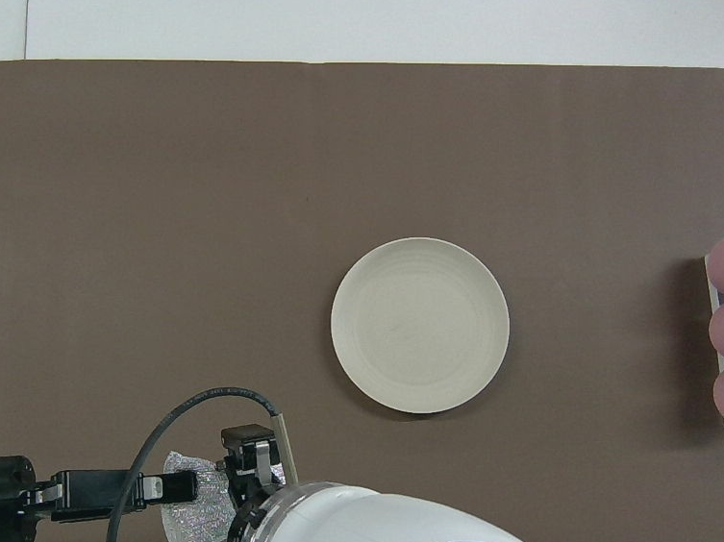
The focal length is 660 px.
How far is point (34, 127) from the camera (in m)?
0.89
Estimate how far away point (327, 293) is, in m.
0.86
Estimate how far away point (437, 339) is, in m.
0.85
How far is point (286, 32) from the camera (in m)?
0.91
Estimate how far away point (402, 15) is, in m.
0.91
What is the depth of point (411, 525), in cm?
24.2
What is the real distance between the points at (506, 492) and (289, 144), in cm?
53.7
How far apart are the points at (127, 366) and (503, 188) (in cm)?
55.1
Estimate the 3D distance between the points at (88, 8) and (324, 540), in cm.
89.6
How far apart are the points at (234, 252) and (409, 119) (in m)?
0.30
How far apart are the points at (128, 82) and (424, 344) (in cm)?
53.0
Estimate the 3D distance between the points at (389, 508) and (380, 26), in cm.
82.4
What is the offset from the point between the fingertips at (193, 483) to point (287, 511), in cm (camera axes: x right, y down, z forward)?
7.9, -2.9, -19.9
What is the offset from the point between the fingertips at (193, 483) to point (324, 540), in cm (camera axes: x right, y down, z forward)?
9.5, -3.2, -25.6
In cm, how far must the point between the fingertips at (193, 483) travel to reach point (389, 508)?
29.3
